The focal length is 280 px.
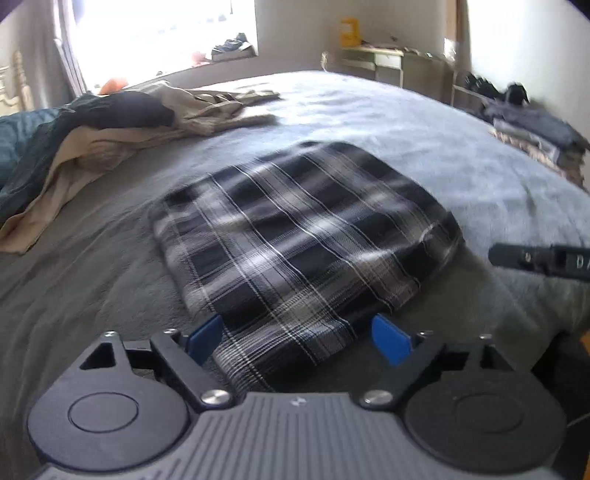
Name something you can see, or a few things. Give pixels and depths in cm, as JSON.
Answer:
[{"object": "folded black-and-white plaid garment", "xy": [302, 236], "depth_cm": 22.7}, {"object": "desk", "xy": [387, 62], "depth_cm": 151.1}, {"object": "grey bedspread", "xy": [423, 122], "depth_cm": 56.1}]

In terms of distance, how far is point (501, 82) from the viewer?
1.111m

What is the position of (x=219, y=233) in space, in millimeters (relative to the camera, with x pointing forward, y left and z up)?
(243, 70, 18)

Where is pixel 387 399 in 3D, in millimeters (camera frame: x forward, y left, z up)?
(60, -23, -37)

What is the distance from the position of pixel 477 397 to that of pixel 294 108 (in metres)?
0.743

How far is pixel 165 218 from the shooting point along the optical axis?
27.6 cm

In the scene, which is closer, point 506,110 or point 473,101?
point 506,110

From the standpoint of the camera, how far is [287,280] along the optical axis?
7.70 inches

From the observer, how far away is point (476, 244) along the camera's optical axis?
0.243 m

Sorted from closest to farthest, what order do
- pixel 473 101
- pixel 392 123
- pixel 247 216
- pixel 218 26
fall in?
pixel 247 216 < pixel 392 123 < pixel 473 101 < pixel 218 26

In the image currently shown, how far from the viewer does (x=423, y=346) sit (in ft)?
0.280

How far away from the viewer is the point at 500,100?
1076 mm

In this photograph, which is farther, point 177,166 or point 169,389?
point 177,166

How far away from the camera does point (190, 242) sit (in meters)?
0.240

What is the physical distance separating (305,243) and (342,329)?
3.03 inches

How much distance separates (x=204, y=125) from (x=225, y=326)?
0.529 metres

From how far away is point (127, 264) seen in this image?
25.6 cm

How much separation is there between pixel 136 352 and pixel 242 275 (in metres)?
0.122
